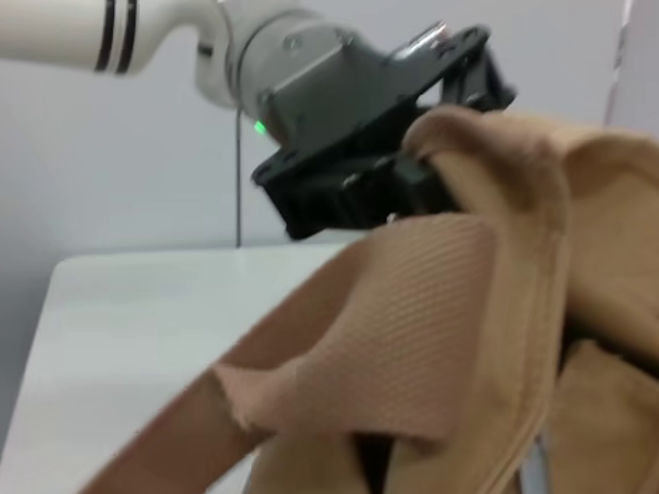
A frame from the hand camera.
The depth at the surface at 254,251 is ninety centimetres.
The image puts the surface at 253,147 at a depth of eighty-eight centimetres.
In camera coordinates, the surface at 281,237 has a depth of ninety-three centimetres.
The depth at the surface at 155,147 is eighty-five centimetres.
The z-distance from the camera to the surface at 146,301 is seventy-nine centimetres.
